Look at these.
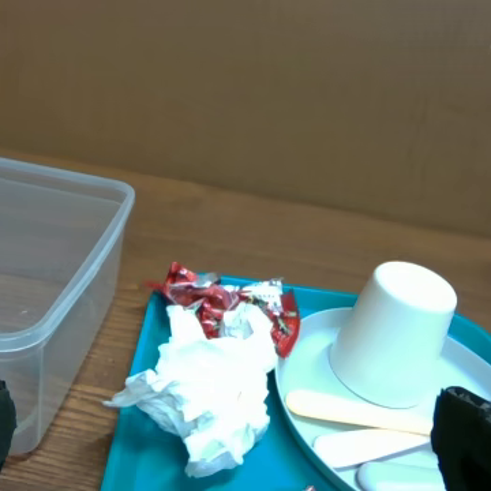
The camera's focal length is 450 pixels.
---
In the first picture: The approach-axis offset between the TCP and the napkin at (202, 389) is 0.115m.
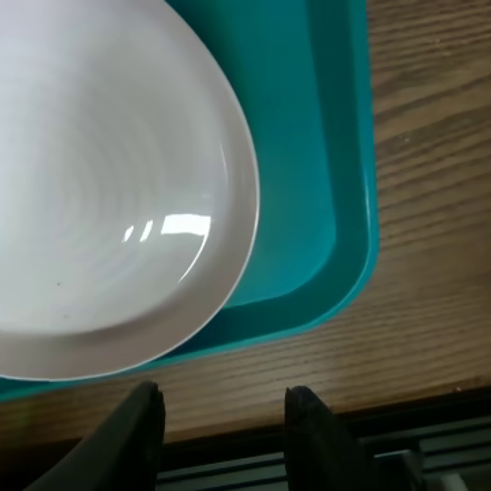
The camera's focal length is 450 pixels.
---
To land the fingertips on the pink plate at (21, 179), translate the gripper 0.081m left, 0.019m up and 0.100m forward.
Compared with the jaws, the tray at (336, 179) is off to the right.
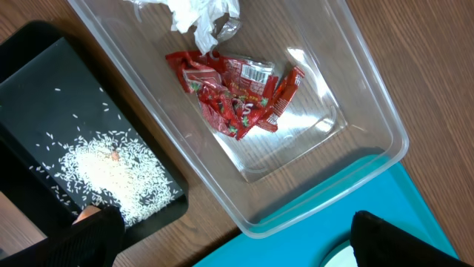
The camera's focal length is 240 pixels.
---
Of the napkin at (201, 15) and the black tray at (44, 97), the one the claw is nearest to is the napkin.
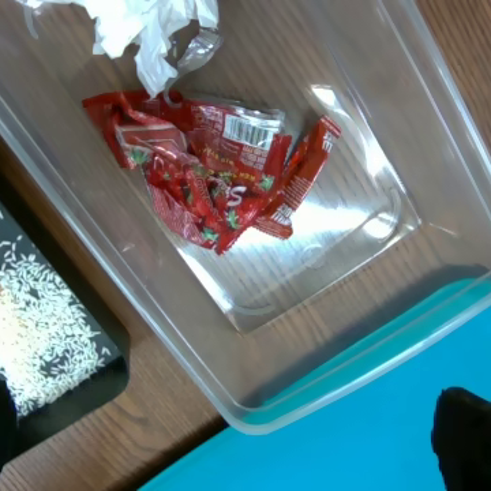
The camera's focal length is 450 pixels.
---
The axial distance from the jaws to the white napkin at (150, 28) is 0.189m.
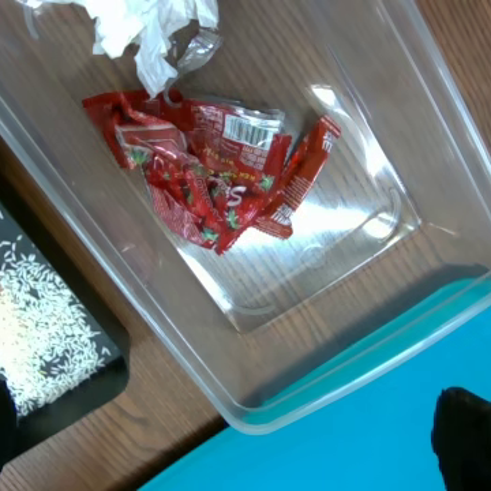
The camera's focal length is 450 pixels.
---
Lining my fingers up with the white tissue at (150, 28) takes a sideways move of 0.039m left.
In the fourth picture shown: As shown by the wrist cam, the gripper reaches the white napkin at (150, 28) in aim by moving up.
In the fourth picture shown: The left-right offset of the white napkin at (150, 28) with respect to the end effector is 0.039m left.
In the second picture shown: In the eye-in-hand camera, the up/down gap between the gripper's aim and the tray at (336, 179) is 0.016m up.
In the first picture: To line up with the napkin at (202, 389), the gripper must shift left.
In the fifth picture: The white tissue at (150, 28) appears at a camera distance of 0.234m.
